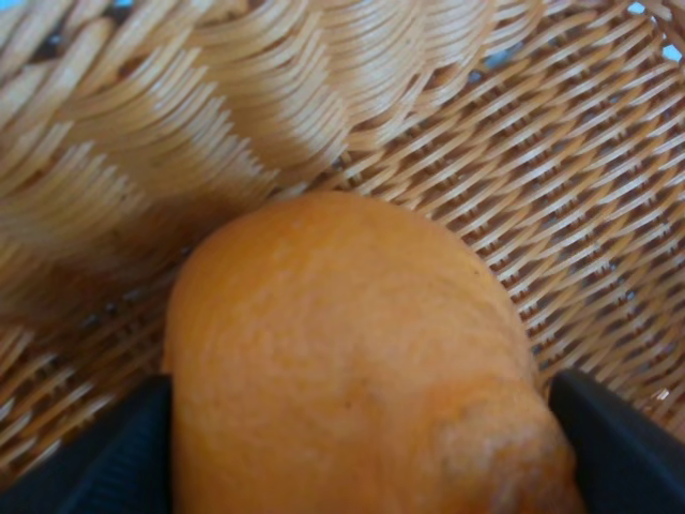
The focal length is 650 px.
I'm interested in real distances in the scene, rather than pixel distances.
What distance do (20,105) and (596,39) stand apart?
16.0cm

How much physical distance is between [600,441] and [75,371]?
0.407ft

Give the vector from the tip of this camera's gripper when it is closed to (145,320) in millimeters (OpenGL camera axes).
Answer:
(-56, 15, -44)

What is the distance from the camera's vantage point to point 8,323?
0.147 meters

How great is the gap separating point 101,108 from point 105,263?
56 mm

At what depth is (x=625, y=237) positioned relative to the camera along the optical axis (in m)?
0.194

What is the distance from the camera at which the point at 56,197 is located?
109mm

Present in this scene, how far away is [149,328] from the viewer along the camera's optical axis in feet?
0.549

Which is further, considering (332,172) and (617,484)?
(332,172)

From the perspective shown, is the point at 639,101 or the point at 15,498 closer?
the point at 15,498

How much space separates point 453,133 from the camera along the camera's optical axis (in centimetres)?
18.1

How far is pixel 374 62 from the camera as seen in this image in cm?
13.9

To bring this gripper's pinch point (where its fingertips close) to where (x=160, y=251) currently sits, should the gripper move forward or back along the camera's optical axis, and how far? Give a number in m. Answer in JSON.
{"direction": "forward", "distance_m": 0.030}

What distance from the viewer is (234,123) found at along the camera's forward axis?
0.409 feet

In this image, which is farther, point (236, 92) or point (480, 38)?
point (480, 38)

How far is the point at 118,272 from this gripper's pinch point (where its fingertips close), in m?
0.070

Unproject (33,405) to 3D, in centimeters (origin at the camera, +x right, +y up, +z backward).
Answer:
(-7.8, -3.6, -16.3)

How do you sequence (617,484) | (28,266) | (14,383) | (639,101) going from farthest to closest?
(639,101)
(14,383)
(28,266)
(617,484)

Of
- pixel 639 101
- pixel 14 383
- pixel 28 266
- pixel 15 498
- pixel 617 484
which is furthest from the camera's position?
pixel 639 101

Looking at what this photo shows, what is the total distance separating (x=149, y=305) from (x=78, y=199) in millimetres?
58

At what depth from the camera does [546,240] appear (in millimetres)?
189

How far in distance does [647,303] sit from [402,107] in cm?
9.7

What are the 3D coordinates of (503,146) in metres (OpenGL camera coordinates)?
(0.044, 0.032, -0.184)

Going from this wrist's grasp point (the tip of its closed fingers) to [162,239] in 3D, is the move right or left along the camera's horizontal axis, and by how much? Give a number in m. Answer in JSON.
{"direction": "left", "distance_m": 0.046}

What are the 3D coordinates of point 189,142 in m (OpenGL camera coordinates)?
(-0.029, 0.021, -0.117)

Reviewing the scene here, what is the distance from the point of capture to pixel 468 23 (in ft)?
0.513

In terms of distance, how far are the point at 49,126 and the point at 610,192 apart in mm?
155
